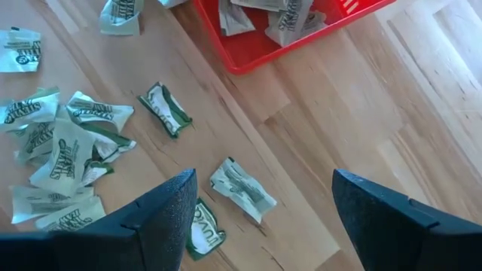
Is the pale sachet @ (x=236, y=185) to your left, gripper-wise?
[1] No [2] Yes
[2]
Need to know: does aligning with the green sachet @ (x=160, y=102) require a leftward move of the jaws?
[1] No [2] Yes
[2]
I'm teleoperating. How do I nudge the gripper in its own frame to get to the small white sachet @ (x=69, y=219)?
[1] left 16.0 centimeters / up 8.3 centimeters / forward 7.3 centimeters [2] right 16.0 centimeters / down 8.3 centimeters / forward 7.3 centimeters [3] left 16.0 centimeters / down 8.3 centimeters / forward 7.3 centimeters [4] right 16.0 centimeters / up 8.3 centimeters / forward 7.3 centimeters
[3]
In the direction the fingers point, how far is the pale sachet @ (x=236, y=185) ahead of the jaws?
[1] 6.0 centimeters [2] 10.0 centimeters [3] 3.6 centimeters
[2]
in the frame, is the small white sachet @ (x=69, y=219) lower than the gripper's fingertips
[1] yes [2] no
[1]
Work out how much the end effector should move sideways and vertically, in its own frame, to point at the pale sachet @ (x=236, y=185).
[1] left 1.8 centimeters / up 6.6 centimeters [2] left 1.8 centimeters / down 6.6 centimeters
[2]
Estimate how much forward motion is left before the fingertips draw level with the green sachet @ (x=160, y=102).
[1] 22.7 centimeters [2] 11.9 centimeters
[2]
